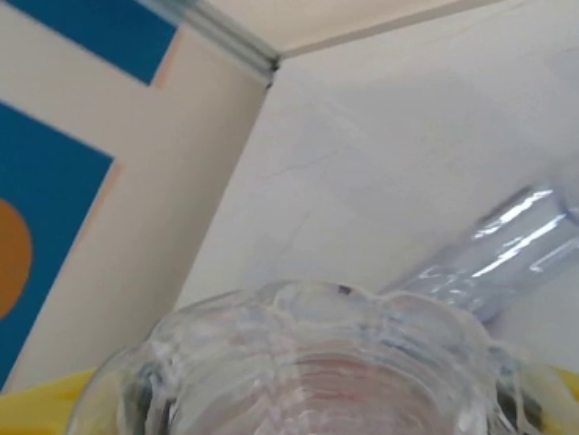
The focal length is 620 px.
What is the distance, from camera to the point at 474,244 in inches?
15.36

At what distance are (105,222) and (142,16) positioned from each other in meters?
0.279

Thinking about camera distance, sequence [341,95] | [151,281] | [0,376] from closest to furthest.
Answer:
[341,95]
[0,376]
[151,281]

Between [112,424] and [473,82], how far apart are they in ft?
1.656

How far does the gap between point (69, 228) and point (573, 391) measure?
773mm

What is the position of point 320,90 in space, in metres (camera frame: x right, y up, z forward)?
(0.038, 0.154, 0.736)

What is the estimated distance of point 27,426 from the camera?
7.4cm

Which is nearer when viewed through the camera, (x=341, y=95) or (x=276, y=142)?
(x=341, y=95)

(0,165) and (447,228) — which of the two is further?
(0,165)

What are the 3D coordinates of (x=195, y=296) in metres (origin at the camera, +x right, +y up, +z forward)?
(-0.112, -0.093, 0.758)

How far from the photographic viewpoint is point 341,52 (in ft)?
2.419

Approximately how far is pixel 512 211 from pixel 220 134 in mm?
587

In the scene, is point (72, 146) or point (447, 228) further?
point (72, 146)

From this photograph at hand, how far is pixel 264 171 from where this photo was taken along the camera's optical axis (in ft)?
2.493

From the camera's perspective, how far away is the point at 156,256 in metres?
0.851

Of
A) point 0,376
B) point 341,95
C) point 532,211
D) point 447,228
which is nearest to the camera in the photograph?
point 532,211

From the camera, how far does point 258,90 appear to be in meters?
0.931

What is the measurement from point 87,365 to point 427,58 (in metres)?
0.562

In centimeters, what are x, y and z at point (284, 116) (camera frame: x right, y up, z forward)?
(-0.5, 12.9, 78.1)

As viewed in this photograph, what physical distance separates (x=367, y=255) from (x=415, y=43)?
23.5cm

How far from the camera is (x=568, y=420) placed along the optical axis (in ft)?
0.238

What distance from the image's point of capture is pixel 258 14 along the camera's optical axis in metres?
0.819

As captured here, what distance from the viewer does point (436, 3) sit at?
0.633m
